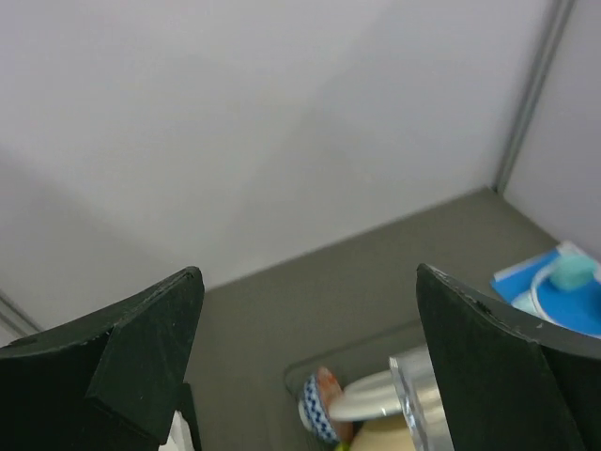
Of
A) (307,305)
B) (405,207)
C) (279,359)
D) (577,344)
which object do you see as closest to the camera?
(577,344)

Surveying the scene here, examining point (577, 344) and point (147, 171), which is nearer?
point (577, 344)

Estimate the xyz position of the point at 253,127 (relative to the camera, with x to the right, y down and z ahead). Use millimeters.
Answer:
(-94, -178, 659)

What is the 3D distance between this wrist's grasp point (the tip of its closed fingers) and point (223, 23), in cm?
51.3

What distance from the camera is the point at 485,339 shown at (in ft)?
0.287

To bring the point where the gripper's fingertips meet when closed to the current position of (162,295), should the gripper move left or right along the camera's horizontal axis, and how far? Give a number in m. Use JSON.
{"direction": "left", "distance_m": 0.044}

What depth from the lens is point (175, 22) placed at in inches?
20.04

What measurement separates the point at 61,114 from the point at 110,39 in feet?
0.430

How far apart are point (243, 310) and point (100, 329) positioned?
0.770m

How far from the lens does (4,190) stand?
0.561m

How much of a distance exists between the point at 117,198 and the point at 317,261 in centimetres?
47.0

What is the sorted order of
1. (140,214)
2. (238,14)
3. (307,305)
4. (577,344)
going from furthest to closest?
(307,305), (140,214), (238,14), (577,344)

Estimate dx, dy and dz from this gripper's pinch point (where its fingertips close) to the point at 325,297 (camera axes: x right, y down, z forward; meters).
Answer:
(0.045, 0.142, 0.685)

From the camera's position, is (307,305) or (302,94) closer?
(302,94)

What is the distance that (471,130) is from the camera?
888 millimetres

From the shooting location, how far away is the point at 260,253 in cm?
87.3

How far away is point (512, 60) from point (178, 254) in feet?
2.745

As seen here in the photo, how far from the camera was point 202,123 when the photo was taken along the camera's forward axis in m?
0.618

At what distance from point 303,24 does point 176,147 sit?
0.290 metres

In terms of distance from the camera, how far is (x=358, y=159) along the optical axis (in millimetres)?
805

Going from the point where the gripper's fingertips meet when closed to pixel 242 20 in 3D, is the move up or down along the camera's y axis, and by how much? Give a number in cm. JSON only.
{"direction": "up", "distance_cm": 32.5}

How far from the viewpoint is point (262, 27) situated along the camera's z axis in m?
0.558

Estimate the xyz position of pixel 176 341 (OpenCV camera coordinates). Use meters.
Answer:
(-0.043, 0.038, 0.121)

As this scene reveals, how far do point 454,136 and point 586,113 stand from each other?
261 mm

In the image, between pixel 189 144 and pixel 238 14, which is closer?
pixel 238 14

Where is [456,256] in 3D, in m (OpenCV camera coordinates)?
(0.365, 0.074, 0.881)

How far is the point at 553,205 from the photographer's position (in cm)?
90.3
